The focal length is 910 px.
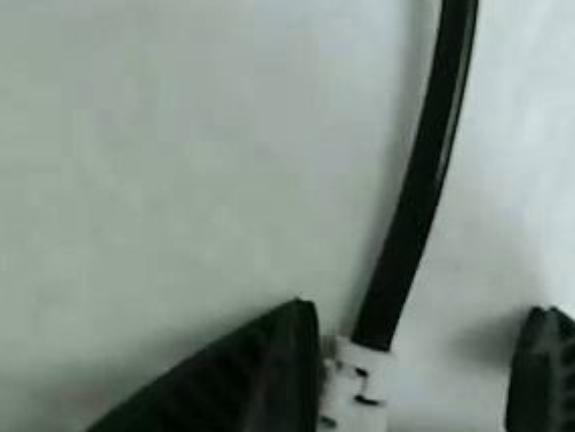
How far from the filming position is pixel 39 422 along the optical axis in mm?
155

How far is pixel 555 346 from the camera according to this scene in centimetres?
11.8

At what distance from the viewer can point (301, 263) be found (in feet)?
0.48

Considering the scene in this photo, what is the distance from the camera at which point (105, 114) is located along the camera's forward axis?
0.14 meters

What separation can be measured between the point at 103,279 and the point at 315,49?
0.05m

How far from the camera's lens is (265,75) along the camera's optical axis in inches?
5.37

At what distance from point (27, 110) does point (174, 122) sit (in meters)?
0.02

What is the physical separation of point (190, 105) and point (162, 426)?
0.05m

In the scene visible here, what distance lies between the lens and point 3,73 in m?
0.14

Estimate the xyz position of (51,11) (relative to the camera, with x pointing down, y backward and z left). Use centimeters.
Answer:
(-3.0, -13.5, 3.4)

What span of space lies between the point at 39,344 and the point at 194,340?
0.03 m

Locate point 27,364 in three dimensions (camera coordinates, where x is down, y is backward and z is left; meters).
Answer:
(0.024, -0.151, 0.042)

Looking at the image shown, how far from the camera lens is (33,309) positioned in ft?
0.49

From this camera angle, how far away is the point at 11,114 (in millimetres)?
139

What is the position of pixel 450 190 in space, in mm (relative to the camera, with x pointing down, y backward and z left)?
(-4, -140, -25)

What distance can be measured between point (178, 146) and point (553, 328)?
6.1 cm

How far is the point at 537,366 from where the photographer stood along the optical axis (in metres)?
0.12
